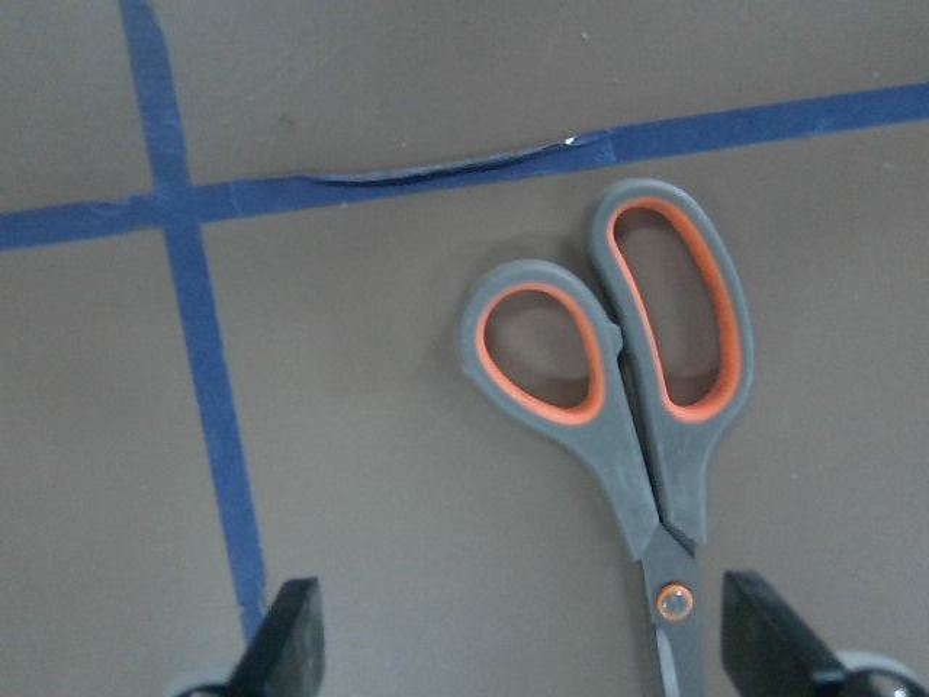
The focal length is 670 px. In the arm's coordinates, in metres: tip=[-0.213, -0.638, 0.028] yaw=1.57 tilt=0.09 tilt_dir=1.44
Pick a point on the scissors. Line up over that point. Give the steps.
Scissors: at (646, 443)
Spot straight below the gripper: (497, 531)
Error right in the picture: about 0.041 m
Error up in the picture: about 0.026 m
Picture right, in the arm's axes = (cos(yaw), sin(yaw)) = (cos(1.57), sin(1.57)) = (0.001, 1.000)
Picture up, in the arm's axes = (-sin(yaw), cos(yaw)) = (-1.000, 0.001)
Move = error right * picture right + error up * picture up = 0.041 * (0.001, 1.000) + 0.026 * (-1.000, 0.001) = (-0.026, 0.041) m
Goal = tip + move = (-0.213, -0.638) + (-0.026, 0.041) = (-0.239, -0.597) m
Length of the move = sqrt((-0.026)^2 + 0.041^2) = 0.049 m
Lined up to begin with (within 0.02 m)? 0.049 >= 0.02, so no
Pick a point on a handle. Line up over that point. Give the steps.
Handle: at (682, 431)
Spot straight below the gripper: (497, 531)
Error right in the picture: about 0.051 m
Error up in the picture: about 0.030 m
Picture right, in the arm's axes = (cos(yaw), sin(yaw)) = (cos(1.57), sin(1.57)) = (0.001, 1.000)
Picture up, in the arm's axes = (-sin(yaw), cos(yaw)) = (-1.000, 0.001)
Move = error right * picture right + error up * picture up = 0.051 * (0.001, 1.000) + 0.030 * (-1.000, 0.001) = (-0.030, 0.051) m
Goal = tip + move = (-0.213, -0.638) + (-0.030, 0.051) = (-0.243, -0.587) m
Length of the move = sqrt((-0.030)^2 + 0.051^2) = 0.059 m
Lined up to begin with (within 0.02 m)? 0.059 >= 0.02, so no
